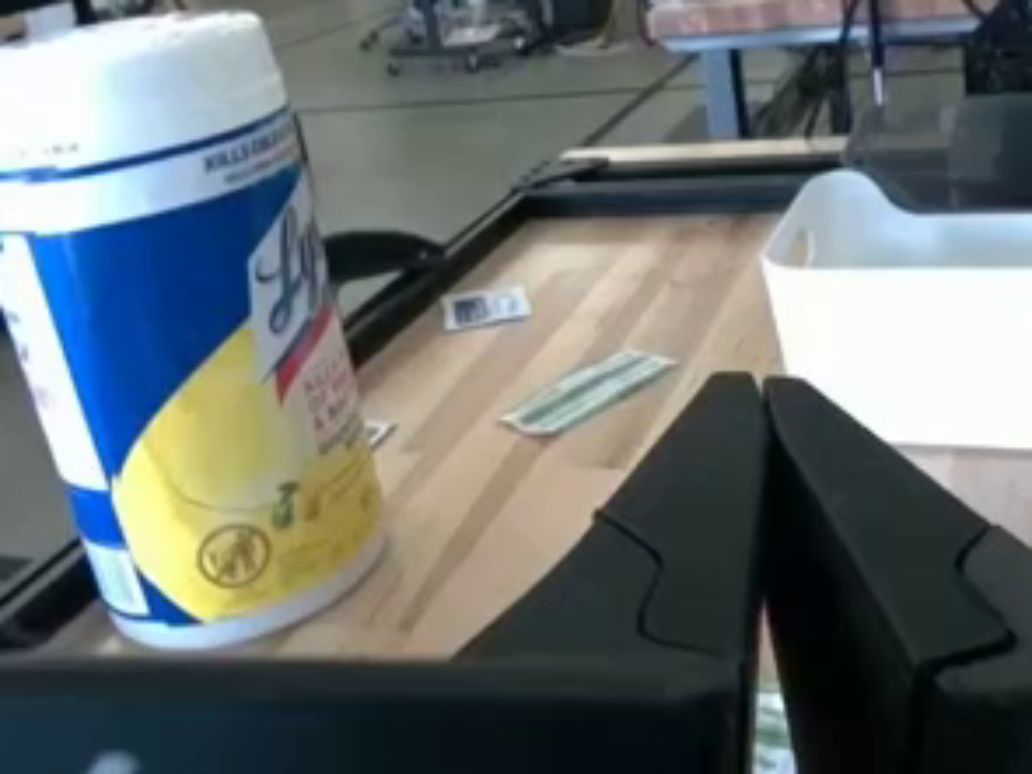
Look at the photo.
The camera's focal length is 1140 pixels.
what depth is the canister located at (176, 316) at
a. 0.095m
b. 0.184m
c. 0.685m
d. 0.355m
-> d
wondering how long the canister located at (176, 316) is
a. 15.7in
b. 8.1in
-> b
